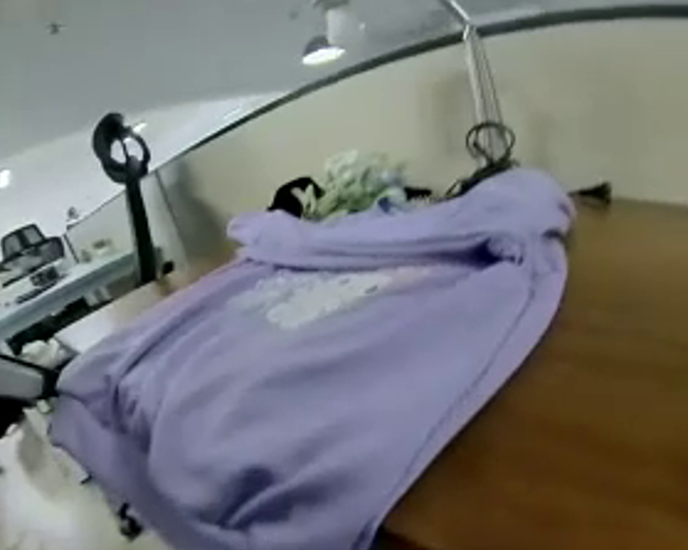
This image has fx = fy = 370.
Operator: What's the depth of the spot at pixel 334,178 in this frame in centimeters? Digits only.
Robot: 64.0
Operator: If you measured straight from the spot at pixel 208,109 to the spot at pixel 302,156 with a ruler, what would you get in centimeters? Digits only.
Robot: 467.4
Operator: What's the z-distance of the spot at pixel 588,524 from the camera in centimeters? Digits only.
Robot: 8.5
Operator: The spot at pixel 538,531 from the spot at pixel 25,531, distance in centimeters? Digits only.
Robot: 177.9
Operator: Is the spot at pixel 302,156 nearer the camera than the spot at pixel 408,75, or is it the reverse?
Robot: spot at pixel 408,75
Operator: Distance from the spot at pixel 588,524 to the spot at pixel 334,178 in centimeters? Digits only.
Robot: 60.6
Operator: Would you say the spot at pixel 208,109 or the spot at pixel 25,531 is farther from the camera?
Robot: spot at pixel 208,109
